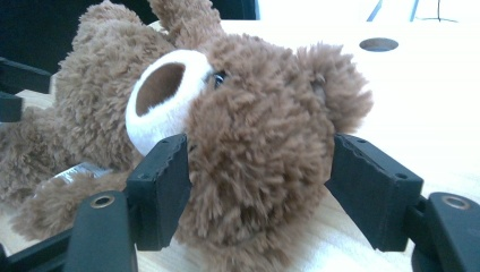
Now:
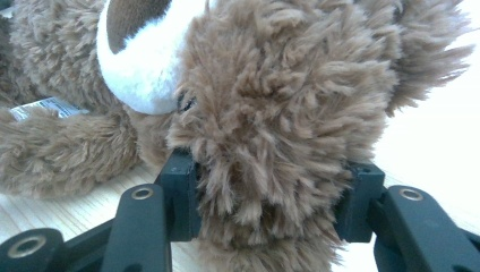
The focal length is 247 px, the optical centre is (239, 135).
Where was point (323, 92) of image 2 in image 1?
[268, 137]
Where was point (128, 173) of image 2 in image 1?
hidden
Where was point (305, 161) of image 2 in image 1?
[262, 177]
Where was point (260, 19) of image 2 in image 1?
[231, 100]
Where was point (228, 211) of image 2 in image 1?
[220, 215]
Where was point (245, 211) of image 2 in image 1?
[230, 214]
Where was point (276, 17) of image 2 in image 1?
[239, 99]
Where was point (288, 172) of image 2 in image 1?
[253, 185]
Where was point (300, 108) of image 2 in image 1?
[257, 146]
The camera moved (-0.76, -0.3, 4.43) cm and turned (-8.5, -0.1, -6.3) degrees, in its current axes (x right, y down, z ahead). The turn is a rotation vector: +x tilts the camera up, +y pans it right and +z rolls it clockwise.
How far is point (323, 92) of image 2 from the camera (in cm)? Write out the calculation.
Same point in image 1: (268, 137)
Lens distortion: small
Corrected for the turn = (268, 137) rotated by (8.5, 0.1, 6.3) degrees = (270, 103)
Shift in x = 270 - 323 = -53 px
Pixels from centre = 270 - 239 = 31 px
Depth = (focal length * move right - pixels from centre * move ahead) / shift = (247 * (-0.76) - 31 * 4.43) / (-53) = (-187.72 - 137.33) / (-53) = -325.05 / (-53) = 6.1 cm
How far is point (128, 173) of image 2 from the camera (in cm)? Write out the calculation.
Same point in image 1: hidden, so can't triangulate
Depth by eye ≈ 16.2 cm
